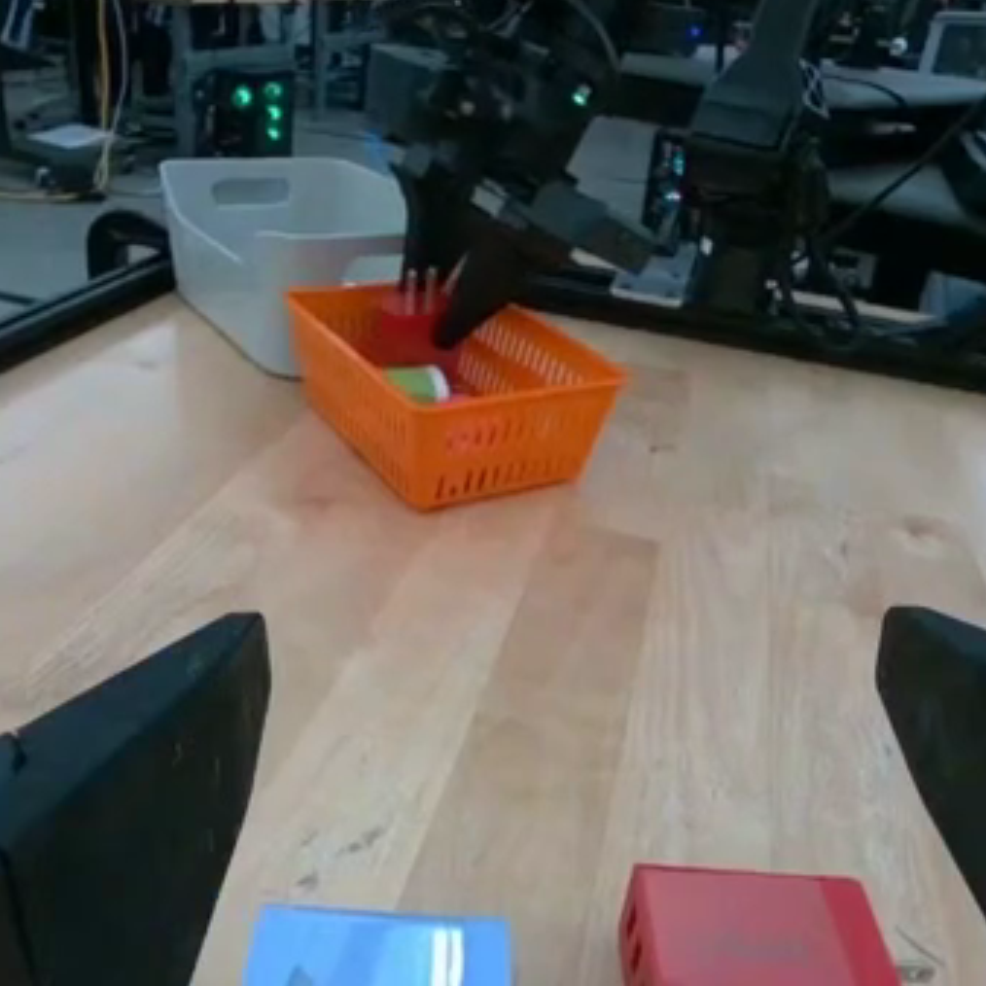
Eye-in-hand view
[request] How far the fingers are from the red block near (724,932) (m)? No need to be exact. Number only.
[reply] 0.14
